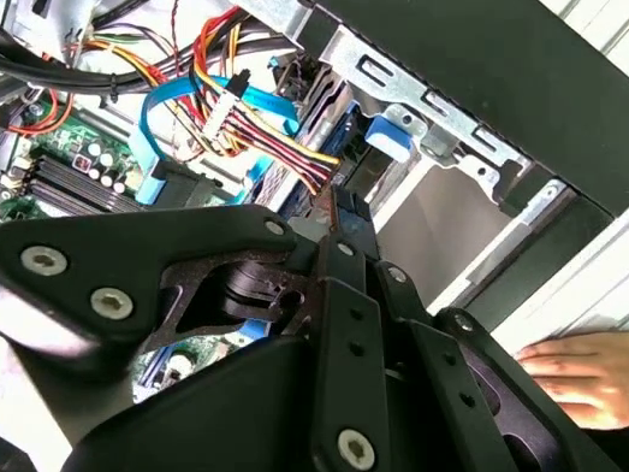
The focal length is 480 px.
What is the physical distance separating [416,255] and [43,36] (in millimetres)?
234

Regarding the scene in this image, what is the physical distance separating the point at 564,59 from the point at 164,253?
13.3cm

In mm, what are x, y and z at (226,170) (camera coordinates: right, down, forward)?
(-62, -46, 339)

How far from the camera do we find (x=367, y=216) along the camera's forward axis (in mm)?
153

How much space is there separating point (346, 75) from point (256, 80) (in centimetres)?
17.6

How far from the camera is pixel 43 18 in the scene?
0.242 m

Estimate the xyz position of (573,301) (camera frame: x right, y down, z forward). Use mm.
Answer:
(224, 57, 411)

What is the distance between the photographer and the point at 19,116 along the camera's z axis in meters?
0.298

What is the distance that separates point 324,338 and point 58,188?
1.017ft

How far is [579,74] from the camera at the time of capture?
14.8cm

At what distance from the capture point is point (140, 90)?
0.868 feet

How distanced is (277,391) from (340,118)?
5.00 inches

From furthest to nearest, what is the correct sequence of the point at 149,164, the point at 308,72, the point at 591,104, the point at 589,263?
1. the point at 589,263
2. the point at 308,72
3. the point at 591,104
4. the point at 149,164

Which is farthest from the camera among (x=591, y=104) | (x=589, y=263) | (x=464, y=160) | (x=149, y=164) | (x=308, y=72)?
(x=589, y=263)

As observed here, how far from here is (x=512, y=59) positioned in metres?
0.146

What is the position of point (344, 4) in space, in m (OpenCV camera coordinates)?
(0.009, -0.067, 0.138)

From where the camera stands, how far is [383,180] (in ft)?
0.619

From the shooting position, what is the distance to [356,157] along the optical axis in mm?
181

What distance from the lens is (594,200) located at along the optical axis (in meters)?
0.169

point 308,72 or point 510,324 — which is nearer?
point 308,72

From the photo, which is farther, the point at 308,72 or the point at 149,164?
the point at 308,72

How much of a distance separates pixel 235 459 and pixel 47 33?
0.853 ft
